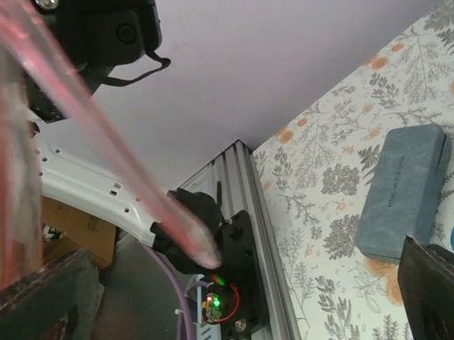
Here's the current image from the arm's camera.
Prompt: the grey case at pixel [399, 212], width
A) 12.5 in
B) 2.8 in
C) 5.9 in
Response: B

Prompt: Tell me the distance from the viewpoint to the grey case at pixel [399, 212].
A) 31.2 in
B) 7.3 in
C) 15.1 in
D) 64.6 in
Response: C

